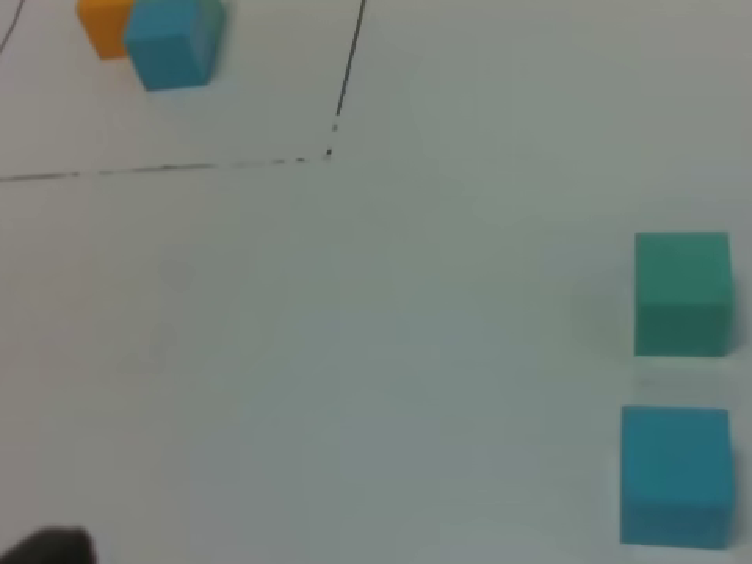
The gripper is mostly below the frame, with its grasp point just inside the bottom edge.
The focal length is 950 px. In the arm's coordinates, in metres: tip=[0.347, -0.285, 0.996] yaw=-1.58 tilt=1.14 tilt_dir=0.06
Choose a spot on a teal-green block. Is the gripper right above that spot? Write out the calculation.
Teal-green block: at (682, 293)
Where the gripper would land: below the picture
Gap right in the picture ≈ 0.079 m
Gap up in the picture ≈ 0.225 m
Picture right, in the arm's axes = (cos(yaw), sin(yaw)) = (cos(-1.58), sin(-1.58)) = (-0.009, -1.000)
Picture up, in the arm's axes = (-sin(yaw), cos(yaw)) = (1.000, -0.009)
Move = gap right * picture right + gap up * picture up = 0.079 * (-0.009, -1.000) + 0.225 * (1.000, -0.009) = (0.224, -0.081) m
Target = tip + move = (0.347, -0.285) + (0.224, -0.081) = (0.571, -0.366) m
Distance to move = sqrt(0.224^2 + (-0.081)^2) = 0.238 m
Lined up (within 0.02 m)? 0.238 >= 0.02, so no
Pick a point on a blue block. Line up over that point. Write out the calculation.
Blue block: at (674, 475)
Where the gripper would land: below the picture
Gap right in the picture ≈ 0.060 m
Gap up in the picture ≈ 0.138 m
Picture right, in the arm's axes = (cos(yaw), sin(yaw)) = (cos(-1.58), sin(-1.58)) = (-0.009, -1.000)
Picture up, in the arm's axes = (-sin(yaw), cos(yaw)) = (1.000, -0.009)
Move = gap right * picture right + gap up * picture up = 0.060 * (-0.009, -1.000) + 0.138 * (1.000, -0.009) = (0.137, -0.061) m
Target = tip + move = (0.347, -0.285) + (0.137, -0.061) = (0.484, -0.346) m
Distance to move = sqrt(0.137^2 + (-0.061)^2) = 0.150 m
Lined up before moving (within 0.02 m)? 0.150 >= 0.02, so no
